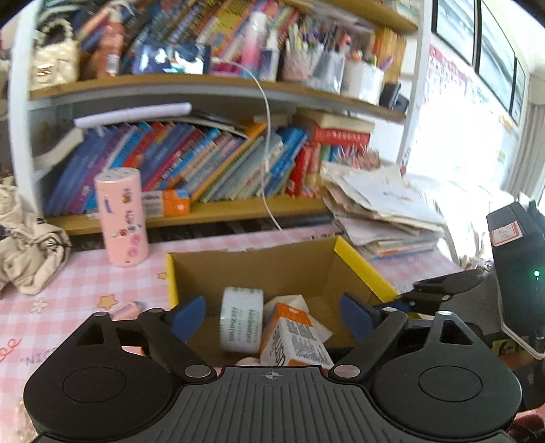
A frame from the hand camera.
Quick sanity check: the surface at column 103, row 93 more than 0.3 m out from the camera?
yes
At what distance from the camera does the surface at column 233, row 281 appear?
around 32.9 cm
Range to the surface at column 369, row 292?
around 30.8 cm
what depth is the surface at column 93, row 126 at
around 33.8 cm
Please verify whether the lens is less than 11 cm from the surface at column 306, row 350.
no
